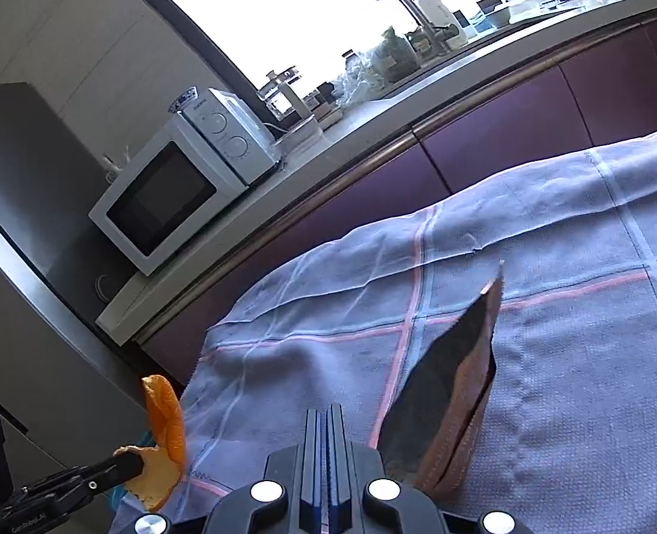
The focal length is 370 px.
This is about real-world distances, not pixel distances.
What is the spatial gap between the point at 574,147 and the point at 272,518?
2.602ft

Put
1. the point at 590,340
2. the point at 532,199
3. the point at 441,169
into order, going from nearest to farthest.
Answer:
the point at 590,340 → the point at 532,199 → the point at 441,169

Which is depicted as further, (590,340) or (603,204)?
(603,204)

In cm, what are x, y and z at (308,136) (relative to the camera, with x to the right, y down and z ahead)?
(-4.4, -31.5, 84.7)

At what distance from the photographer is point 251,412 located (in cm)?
28.8

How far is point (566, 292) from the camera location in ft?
0.608

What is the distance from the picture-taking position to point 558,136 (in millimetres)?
587

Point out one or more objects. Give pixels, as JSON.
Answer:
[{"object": "gold foil snack wrapper", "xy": [443, 394]}]

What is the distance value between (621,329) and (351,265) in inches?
10.03

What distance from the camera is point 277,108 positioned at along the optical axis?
106.0 centimetres

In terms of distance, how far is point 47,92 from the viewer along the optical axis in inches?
38.41

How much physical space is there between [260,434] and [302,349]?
7.8 cm

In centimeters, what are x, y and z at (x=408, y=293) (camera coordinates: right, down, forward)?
(6.3, 2.0, 28.6)

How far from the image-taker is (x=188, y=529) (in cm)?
6.3

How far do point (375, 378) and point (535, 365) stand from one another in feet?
0.349

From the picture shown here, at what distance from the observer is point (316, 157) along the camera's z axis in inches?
24.01

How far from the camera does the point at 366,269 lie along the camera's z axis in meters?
0.343

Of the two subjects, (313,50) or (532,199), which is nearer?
(532,199)
